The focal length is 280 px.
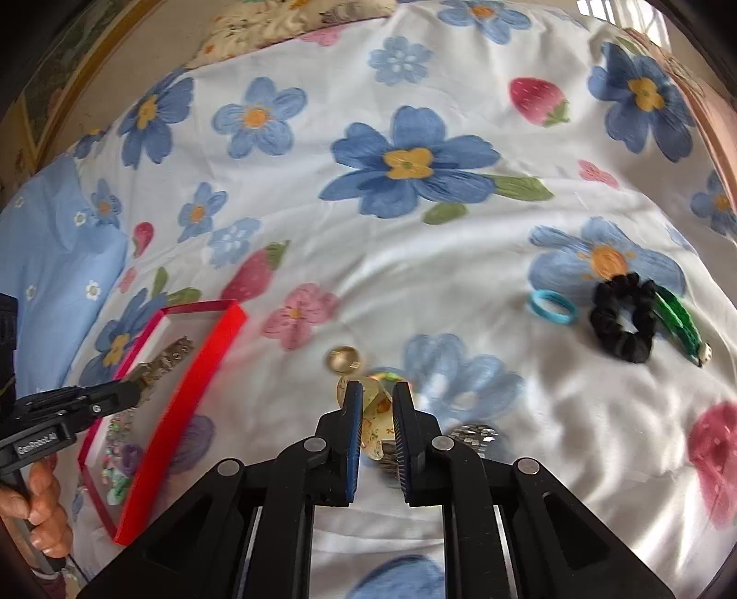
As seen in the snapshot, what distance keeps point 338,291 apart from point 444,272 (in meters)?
0.10

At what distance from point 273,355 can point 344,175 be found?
0.33 meters

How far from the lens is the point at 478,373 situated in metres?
0.17

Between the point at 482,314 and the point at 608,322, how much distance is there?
96mm

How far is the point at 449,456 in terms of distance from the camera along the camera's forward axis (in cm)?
6.8

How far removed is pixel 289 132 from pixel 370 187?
0.19 m

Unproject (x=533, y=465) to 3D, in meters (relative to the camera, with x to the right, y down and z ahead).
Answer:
(0.044, 0.041, 0.060)

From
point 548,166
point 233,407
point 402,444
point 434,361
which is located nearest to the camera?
point 402,444

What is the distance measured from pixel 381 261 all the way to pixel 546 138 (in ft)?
1.28

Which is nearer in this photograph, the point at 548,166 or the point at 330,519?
the point at 330,519

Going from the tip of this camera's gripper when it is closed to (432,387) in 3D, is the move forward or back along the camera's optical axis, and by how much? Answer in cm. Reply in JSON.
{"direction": "forward", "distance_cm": 4.9}

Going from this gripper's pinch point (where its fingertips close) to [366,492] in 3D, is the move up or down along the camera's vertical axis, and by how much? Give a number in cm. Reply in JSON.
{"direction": "down", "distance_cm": 6.7}

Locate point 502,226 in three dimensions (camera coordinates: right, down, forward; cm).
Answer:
(13.5, -9.2, 26.6)

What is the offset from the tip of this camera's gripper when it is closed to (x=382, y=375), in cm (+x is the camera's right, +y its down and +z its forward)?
(0.5, 0.6, 6.3)

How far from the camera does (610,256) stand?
196 millimetres

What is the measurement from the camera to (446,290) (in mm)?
225

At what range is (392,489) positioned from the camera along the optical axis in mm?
139

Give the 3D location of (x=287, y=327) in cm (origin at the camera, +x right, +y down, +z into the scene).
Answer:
(-8.2, 1.3, 26.0)

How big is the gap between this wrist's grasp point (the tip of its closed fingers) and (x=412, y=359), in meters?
0.07

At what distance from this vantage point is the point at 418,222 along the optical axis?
0.30 m

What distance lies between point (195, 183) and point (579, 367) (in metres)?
0.68

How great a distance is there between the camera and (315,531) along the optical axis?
0.12m

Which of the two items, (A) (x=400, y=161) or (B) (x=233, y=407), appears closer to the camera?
(B) (x=233, y=407)

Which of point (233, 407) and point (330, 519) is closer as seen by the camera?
point (330, 519)

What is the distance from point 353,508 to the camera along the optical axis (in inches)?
5.26

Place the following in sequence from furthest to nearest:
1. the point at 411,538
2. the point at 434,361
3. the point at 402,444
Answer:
the point at 434,361
the point at 411,538
the point at 402,444

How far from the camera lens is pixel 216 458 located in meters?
0.17
